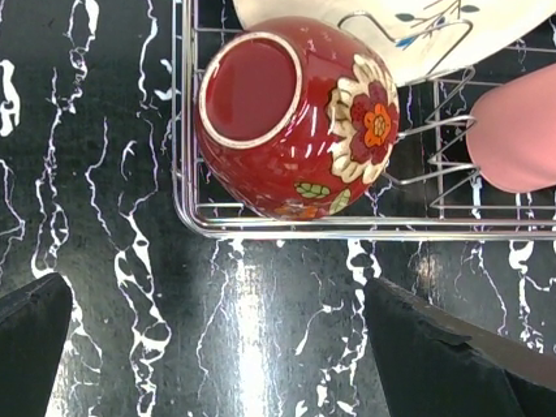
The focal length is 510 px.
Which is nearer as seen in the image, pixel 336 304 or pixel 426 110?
pixel 336 304

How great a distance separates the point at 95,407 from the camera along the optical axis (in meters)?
0.32

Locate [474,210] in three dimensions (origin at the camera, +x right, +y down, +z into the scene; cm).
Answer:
(14.8, 0.2, 40.2)

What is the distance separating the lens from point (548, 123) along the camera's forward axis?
0.31 metres

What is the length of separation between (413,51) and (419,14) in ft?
0.10

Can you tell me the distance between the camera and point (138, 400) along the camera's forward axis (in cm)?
32.9

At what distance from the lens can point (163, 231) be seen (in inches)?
13.57

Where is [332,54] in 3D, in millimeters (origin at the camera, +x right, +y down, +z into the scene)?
(26, -74, 249)

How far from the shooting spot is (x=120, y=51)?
0.35 meters

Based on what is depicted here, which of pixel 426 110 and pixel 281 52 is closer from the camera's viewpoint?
pixel 281 52

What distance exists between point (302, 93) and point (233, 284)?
162mm

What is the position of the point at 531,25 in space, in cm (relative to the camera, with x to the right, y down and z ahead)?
(15.9, -11.5, 33.9)

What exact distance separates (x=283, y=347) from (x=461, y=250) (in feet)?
0.51

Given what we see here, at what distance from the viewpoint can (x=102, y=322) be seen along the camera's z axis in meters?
0.33

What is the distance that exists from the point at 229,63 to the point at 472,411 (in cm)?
21.0

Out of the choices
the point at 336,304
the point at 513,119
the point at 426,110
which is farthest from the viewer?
the point at 426,110

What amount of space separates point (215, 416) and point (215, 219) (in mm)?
138

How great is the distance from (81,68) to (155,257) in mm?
141

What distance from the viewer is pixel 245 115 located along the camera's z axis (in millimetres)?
251

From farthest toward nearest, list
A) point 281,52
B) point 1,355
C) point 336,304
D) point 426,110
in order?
point 426,110, point 336,304, point 281,52, point 1,355

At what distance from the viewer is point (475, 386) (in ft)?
0.29

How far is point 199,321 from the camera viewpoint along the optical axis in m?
0.34
